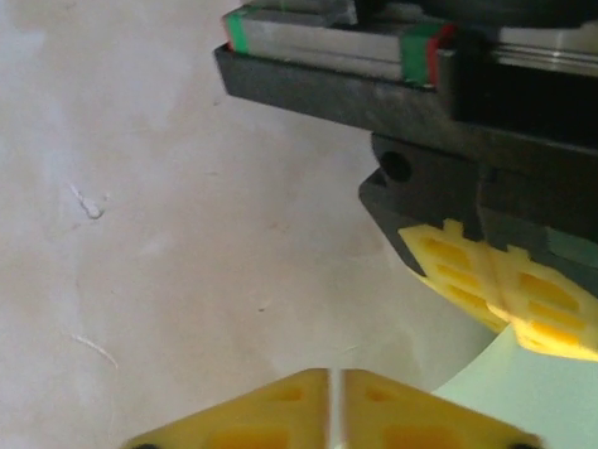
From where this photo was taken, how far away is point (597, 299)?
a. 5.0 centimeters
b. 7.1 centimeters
b
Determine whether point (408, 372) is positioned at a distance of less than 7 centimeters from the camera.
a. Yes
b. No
b
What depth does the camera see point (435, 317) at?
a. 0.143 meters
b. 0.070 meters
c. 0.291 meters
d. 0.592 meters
a
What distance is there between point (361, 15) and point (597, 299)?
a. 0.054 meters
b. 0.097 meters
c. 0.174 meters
a
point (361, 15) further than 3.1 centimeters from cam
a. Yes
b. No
a
